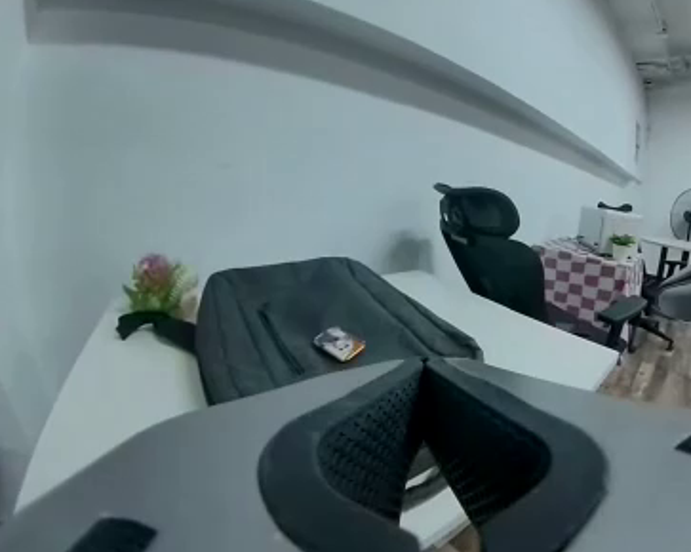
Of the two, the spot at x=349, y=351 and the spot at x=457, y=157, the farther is the spot at x=457, y=157.
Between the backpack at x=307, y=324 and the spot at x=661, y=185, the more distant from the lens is the spot at x=661, y=185.
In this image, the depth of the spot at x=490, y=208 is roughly 27 inches.
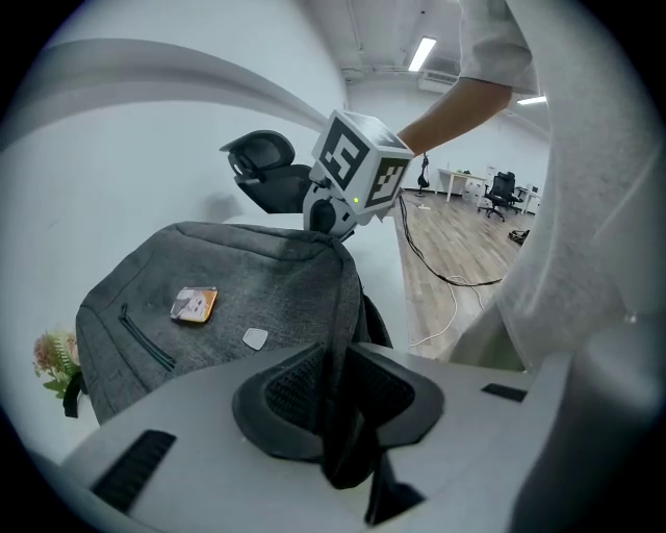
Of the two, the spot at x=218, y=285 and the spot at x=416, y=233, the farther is the spot at x=416, y=233.
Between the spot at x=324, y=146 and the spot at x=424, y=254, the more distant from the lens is the spot at x=424, y=254.
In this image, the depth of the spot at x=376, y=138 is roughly 4 inches.
